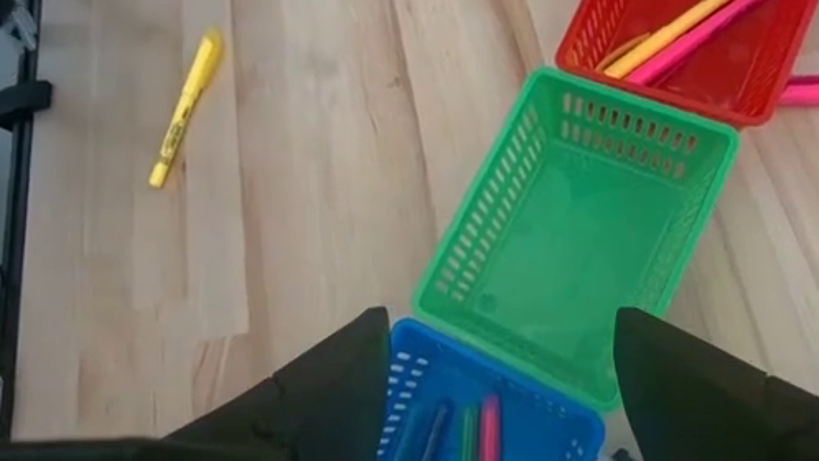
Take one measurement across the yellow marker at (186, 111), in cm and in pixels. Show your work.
Actual size ≈ 13.4 cm
Opposite edges: (157, 186), (218, 31)
Size in pixels = √((218 - 157)² + (186 - 31)²) = 167 px
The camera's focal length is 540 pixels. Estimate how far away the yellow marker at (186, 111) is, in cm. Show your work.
Distance = focal length · actual size / size in pixels = 540 · 13.4 / 167 = 43.3 cm
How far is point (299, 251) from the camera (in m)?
0.366
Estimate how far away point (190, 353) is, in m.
0.364
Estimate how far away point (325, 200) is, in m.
0.372
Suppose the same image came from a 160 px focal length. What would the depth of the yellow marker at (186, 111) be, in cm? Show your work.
Distance = focal length · actual size / size in pixels = 160 · 13.4 / 167 = 12.8 cm
